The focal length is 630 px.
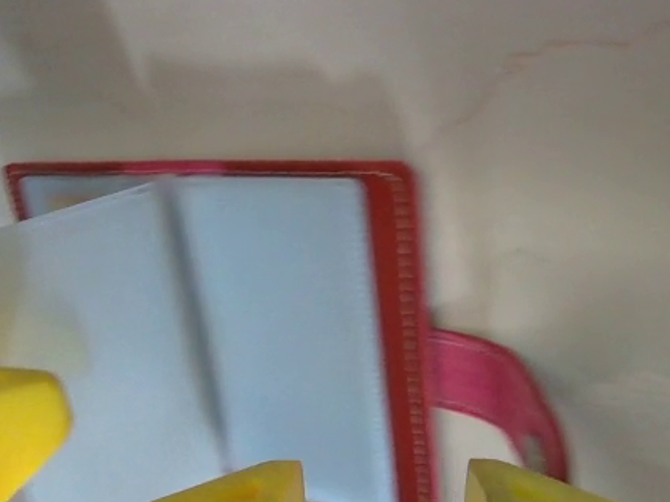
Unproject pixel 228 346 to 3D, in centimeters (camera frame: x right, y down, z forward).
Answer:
(-3.2, 2.9, 19.0)

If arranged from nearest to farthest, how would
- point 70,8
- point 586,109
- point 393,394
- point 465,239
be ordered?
point 586,109, point 465,239, point 393,394, point 70,8

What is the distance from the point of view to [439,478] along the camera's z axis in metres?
0.161

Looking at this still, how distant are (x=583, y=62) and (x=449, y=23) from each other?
0.092 feet

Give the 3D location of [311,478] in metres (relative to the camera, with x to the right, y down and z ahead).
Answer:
(-0.007, 0.069, 0.188)

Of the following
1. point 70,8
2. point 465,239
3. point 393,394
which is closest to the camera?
point 465,239

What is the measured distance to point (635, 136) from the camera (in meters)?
0.111

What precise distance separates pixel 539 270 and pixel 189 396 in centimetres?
11.4

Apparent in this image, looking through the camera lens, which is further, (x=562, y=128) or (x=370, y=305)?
(x=370, y=305)

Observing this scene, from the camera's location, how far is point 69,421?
0.427 ft

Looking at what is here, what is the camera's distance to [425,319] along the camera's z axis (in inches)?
5.83

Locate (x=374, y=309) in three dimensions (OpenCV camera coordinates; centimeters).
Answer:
(1.0, 1.5, 15.7)

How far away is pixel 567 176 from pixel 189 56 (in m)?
0.103

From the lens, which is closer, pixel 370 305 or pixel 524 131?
pixel 524 131

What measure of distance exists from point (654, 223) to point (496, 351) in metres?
0.044

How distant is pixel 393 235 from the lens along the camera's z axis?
0.147m

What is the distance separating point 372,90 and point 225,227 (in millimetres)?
62

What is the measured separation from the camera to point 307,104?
15.1 cm

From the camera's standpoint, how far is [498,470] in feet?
0.271

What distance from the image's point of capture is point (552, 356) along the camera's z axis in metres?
0.133

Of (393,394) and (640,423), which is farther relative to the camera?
(393,394)

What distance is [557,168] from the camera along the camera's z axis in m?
0.121

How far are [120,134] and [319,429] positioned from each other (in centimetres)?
10.6
